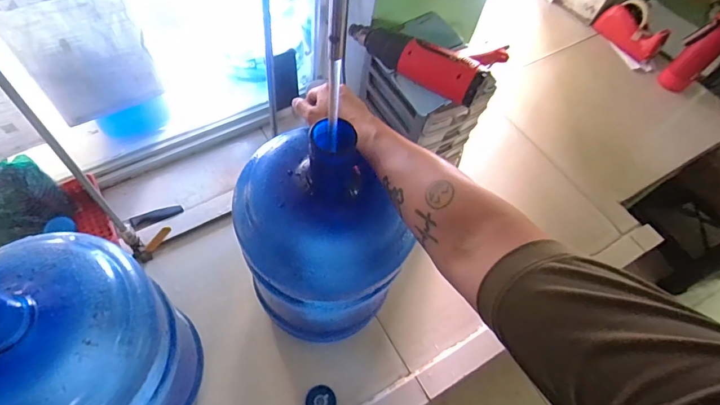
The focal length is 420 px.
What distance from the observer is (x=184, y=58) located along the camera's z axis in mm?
1010

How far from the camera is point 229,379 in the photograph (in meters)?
0.76

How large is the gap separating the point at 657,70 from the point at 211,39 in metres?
1.30

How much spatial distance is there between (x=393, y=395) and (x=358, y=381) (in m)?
0.08

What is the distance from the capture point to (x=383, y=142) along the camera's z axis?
1.574ft

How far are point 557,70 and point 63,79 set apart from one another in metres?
1.29

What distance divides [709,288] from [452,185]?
2.02m

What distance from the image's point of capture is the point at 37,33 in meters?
0.62

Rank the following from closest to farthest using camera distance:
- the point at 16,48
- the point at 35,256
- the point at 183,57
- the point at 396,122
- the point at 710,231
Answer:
the point at 35,256, the point at 16,48, the point at 396,122, the point at 183,57, the point at 710,231

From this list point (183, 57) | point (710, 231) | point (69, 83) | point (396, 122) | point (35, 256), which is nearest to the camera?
point (35, 256)

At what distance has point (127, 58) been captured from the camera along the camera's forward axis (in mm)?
727

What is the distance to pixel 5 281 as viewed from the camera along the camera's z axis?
426 mm

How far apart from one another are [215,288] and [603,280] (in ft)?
2.35

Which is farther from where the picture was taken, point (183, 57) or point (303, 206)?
point (183, 57)

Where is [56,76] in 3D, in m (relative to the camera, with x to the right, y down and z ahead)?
(-0.530, -0.219, 0.685)

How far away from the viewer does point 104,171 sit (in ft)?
2.90

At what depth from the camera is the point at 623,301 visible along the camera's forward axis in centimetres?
27.0

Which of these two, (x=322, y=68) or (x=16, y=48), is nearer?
(x=16, y=48)

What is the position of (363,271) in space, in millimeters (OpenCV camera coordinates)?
(3, 92, 570)

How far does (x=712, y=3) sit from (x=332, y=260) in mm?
1730

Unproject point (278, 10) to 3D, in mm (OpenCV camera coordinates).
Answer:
(-186, -435, 930)

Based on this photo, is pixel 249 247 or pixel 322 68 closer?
pixel 249 247

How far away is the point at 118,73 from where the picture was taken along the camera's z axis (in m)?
0.74
